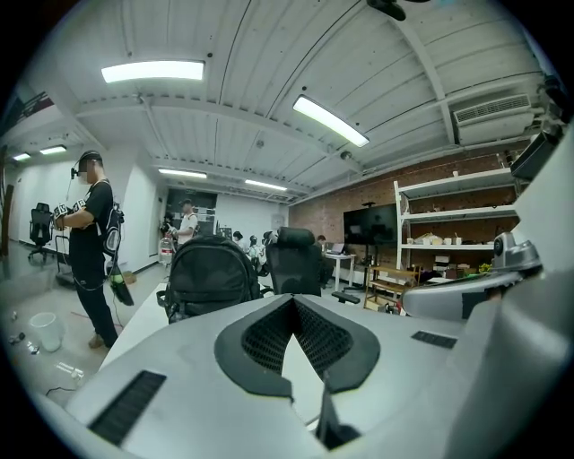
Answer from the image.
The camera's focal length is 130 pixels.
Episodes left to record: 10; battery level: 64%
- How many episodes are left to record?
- There are 10 episodes left to record.
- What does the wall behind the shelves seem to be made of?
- It seems to be made of brick.
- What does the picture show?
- It shows a fisheye view of a workshop-like office with a gripper in front, a black backpack, an office chair, white shelves and several people.
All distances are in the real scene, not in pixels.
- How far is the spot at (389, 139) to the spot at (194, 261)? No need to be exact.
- 10 feet
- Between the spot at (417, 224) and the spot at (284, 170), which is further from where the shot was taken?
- the spot at (284, 170)
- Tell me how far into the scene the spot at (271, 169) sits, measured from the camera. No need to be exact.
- 11 feet
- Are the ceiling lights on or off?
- Switched on.
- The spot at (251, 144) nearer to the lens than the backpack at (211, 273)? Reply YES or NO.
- NO
